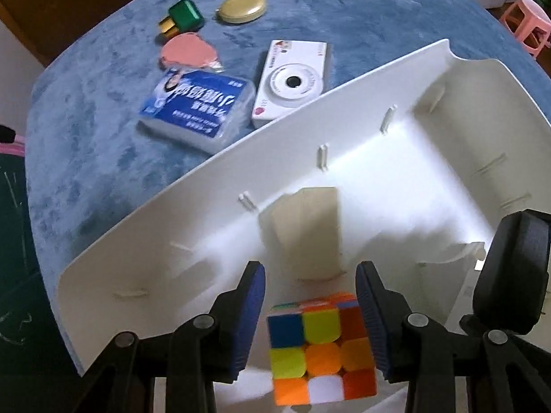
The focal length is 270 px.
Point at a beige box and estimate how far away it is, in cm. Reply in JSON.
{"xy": [305, 231], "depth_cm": 16.8}
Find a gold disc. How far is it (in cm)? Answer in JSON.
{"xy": [243, 7], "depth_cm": 23.7}
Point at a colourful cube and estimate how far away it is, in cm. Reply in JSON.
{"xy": [321, 347], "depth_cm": 12.3}
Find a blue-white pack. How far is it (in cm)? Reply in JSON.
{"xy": [198, 106], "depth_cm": 18.3}
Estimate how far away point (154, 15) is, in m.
0.260
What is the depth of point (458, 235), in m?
0.192
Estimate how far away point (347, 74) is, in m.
0.228
